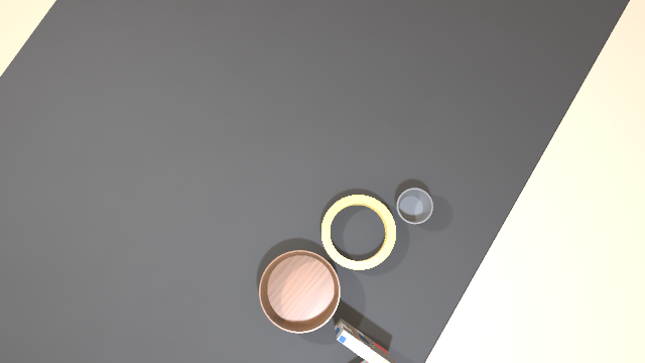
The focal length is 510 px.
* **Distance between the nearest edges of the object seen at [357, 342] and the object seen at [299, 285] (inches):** 0.5
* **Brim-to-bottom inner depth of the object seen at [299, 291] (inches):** 1.4
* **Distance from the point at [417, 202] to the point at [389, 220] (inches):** 2.1
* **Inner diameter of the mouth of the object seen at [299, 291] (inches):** 3.9
